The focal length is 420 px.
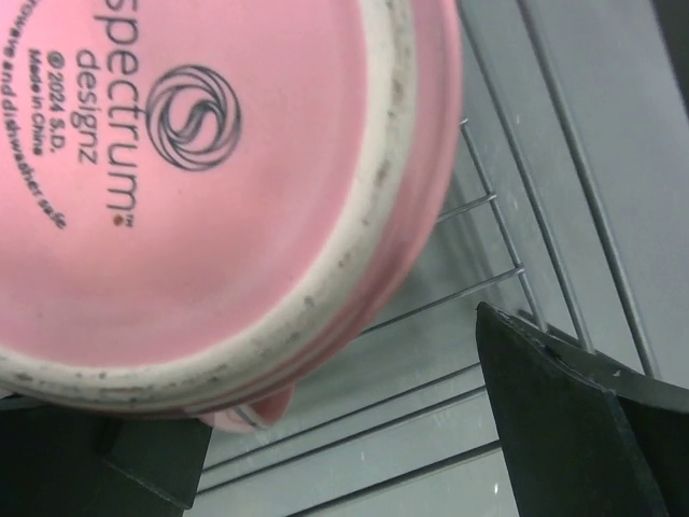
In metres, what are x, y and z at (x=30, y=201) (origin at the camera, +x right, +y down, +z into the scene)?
(-0.046, -0.008, 0.060)

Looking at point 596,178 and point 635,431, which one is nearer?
point 635,431

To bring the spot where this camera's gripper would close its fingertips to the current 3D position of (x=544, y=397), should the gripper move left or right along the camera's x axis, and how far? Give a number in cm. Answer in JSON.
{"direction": "right", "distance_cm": 4.2}

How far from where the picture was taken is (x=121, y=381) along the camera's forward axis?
6.0 centimetres

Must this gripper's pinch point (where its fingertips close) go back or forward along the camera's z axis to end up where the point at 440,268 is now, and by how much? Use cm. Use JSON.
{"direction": "forward", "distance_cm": 3.4}

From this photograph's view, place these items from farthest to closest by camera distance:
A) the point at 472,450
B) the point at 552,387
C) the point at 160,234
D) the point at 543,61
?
1. the point at 472,450
2. the point at 543,61
3. the point at 552,387
4. the point at 160,234

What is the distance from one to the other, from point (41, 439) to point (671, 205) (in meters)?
0.220

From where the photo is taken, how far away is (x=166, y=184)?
0.060 meters

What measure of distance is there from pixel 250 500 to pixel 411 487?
80 millimetres

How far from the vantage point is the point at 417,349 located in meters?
0.190

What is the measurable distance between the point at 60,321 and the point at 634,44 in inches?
8.30

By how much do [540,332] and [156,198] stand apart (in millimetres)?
96

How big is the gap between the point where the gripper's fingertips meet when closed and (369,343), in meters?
0.046

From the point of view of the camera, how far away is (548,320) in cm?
18.5

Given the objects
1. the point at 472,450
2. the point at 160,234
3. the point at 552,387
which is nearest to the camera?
the point at 160,234

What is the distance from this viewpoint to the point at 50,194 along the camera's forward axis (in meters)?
0.061

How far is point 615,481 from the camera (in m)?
0.067

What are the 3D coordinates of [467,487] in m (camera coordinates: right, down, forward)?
(0.057, 0.110, 0.201)

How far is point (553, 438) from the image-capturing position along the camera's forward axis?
0.289 feet

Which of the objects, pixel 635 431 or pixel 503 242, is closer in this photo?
pixel 635 431

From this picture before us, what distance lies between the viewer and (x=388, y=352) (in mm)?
191

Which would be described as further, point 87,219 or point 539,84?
point 539,84

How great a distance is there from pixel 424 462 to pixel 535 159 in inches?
5.78

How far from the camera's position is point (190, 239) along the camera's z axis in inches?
2.38

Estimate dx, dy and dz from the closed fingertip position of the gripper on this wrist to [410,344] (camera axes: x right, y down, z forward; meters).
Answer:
(0.026, 0.019, 0.040)

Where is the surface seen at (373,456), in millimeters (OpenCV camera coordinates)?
(11, 94, 200)

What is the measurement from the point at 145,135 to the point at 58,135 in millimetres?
13
